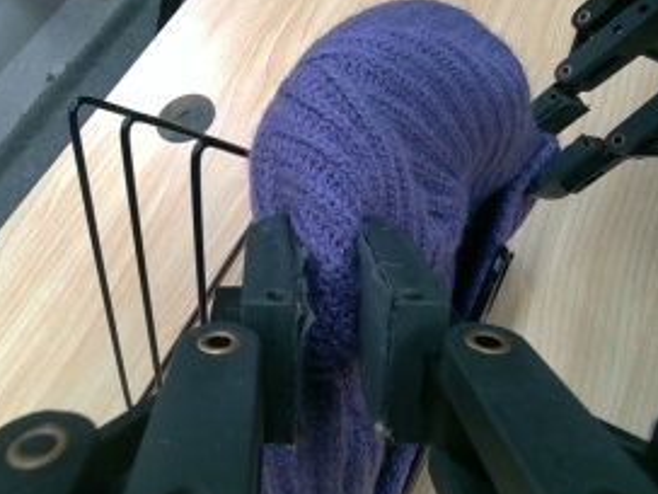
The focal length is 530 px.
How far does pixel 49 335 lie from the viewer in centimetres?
33.3

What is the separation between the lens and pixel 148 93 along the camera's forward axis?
0.421m

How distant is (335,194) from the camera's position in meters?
0.104

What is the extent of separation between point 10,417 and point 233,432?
1.084ft

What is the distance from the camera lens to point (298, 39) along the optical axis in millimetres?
425

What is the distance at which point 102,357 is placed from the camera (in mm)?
322

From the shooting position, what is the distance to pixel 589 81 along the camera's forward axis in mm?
234

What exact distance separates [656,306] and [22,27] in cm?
167.5

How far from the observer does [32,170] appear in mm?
1160

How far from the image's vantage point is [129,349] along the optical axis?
0.321 m

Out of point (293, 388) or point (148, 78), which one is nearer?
point (293, 388)

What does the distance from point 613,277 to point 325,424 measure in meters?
0.266

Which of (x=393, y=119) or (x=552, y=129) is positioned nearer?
(x=393, y=119)

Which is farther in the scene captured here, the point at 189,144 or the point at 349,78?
the point at 189,144

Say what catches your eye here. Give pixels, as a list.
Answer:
- round grey grommet [187, 112]

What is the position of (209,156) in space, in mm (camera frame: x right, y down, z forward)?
(-90, -68, 383)

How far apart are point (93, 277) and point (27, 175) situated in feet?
3.268

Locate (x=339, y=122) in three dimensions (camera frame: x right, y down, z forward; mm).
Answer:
(2, -26, 111)
